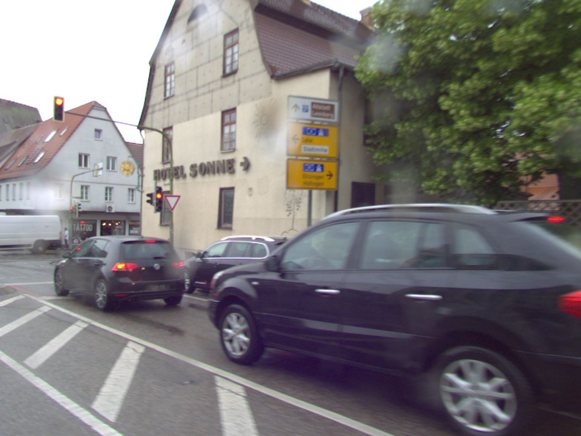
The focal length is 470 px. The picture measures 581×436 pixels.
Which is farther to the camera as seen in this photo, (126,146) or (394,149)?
(126,146)

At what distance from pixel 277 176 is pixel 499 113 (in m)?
7.35

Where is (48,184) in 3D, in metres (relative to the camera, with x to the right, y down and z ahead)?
(-19.24, -2.59, 35.22)

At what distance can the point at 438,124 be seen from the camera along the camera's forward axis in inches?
525

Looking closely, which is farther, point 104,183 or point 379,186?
point 104,183

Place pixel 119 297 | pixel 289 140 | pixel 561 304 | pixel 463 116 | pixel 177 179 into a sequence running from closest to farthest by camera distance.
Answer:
pixel 561 304 → pixel 119 297 → pixel 463 116 → pixel 289 140 → pixel 177 179

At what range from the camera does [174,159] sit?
21.6m

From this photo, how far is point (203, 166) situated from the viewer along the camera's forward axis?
19.9 meters

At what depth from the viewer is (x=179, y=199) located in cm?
2072

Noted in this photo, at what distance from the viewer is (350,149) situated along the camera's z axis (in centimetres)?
1440

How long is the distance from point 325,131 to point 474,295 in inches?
443

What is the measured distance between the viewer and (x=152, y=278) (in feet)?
28.1

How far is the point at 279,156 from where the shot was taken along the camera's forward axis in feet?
53.6

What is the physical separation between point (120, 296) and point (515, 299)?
22.8 ft

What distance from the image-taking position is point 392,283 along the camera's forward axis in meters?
3.85

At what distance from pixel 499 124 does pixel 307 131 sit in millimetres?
5002

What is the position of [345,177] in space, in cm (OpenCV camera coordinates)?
(182, -135, 1666)

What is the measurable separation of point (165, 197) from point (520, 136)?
47.5 ft

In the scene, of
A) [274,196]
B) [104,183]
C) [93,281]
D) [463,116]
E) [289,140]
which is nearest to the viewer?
[93,281]

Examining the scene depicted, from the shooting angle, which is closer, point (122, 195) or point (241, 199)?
point (241, 199)

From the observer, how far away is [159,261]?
347 inches

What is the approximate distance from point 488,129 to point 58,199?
3393 cm

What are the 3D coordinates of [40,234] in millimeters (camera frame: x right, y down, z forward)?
(-16367, 1033, 28791)
